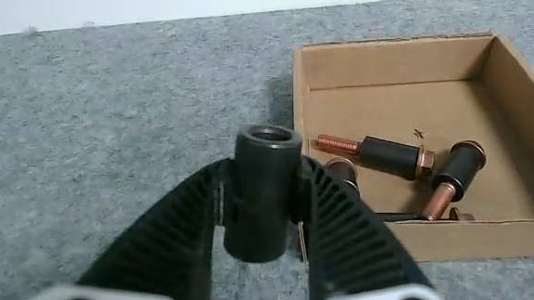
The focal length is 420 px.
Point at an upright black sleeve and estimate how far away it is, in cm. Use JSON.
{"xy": [260, 181], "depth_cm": 11.5}
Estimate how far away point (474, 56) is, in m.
0.317
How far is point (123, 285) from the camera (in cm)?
7.5
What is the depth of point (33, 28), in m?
0.451
